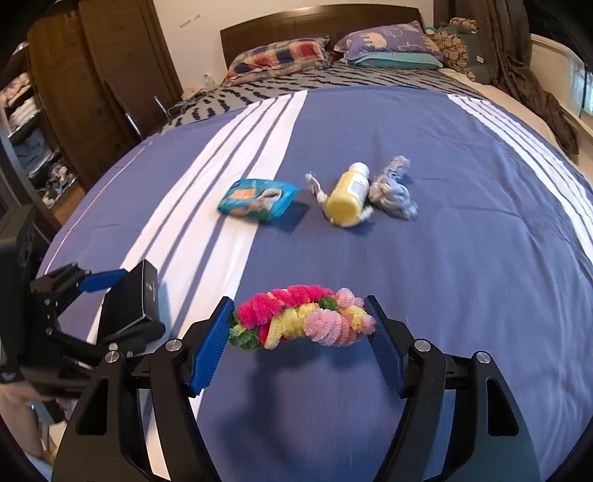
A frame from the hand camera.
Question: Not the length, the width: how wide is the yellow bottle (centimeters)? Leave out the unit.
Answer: 3

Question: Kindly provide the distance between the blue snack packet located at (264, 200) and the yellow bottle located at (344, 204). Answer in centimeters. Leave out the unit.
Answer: 8

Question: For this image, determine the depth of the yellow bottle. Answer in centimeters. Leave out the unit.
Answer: 19

